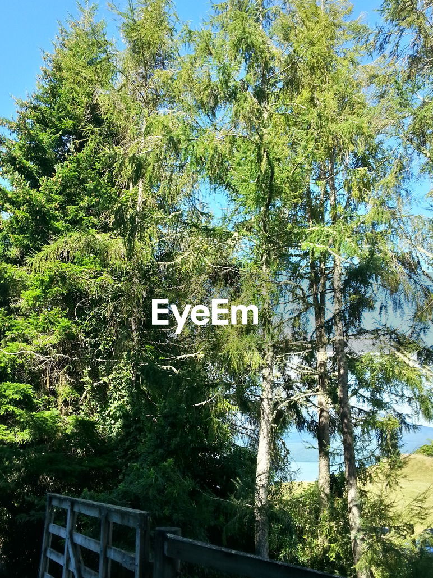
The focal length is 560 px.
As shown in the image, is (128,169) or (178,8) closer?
(128,169)

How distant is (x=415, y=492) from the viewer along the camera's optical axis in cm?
1247

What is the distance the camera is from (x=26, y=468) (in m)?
9.69

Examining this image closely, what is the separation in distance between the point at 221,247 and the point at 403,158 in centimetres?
327

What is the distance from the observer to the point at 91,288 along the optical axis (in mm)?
12439

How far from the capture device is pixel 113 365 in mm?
12618

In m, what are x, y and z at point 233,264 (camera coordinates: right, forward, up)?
(0.28, 9.52, 0.41)

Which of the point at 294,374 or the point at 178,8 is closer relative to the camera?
the point at 294,374

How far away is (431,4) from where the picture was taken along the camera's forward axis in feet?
34.3

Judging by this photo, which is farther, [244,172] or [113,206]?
[113,206]

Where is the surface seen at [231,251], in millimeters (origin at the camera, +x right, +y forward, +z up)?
(259, 9493, 632)

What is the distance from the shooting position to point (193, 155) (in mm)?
9074

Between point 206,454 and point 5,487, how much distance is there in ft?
12.5

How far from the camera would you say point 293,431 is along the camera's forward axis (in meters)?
12.3

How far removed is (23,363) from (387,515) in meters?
8.85

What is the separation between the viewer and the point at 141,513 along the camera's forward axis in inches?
113

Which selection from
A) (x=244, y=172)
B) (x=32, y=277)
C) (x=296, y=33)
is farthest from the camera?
(x=32, y=277)

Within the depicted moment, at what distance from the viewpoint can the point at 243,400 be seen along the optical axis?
30.4 ft

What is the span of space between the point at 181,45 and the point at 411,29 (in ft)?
15.0

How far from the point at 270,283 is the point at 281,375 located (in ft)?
8.21

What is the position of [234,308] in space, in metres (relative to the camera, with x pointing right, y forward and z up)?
(0.28, 8.75, -0.31)

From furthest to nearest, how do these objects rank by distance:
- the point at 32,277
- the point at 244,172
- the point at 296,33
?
the point at 32,277 → the point at 296,33 → the point at 244,172

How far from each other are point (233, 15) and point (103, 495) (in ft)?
27.1
